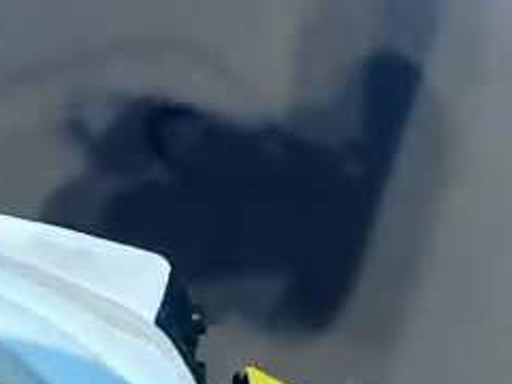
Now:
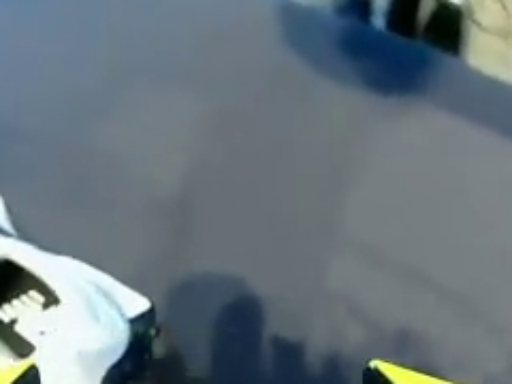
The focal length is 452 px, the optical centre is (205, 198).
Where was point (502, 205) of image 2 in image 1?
[136, 16]
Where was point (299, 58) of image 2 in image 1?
out of view
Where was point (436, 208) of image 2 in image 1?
[43, 38]
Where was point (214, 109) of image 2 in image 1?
out of view
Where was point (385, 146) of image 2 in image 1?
out of view
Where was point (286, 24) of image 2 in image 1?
out of view
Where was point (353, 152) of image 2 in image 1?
out of view
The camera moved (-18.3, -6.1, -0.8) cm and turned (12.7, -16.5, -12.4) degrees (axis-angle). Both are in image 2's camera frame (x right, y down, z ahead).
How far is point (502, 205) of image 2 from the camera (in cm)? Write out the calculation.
Match in image 1: (136, 16)
Lens distortion: too large to triangulate
Depth ≈ 31.1 cm
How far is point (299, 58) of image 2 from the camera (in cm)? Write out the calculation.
Match in image 1: out of view, so can't triangulate
Depth ≈ 36.7 cm
